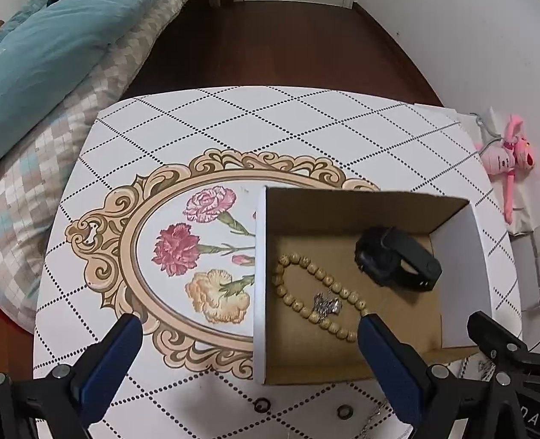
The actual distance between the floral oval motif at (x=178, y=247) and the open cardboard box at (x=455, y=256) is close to 25 centimeters.
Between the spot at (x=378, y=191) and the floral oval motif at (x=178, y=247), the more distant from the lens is the floral oval motif at (x=178, y=247).
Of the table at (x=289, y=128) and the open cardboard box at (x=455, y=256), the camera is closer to the open cardboard box.
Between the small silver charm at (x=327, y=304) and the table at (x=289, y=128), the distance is 19 centimeters.
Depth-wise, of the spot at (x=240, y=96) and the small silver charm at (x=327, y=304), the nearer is the small silver charm at (x=327, y=304).
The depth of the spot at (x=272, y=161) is 26 centimeters.
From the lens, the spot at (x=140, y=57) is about 44 centimeters away.
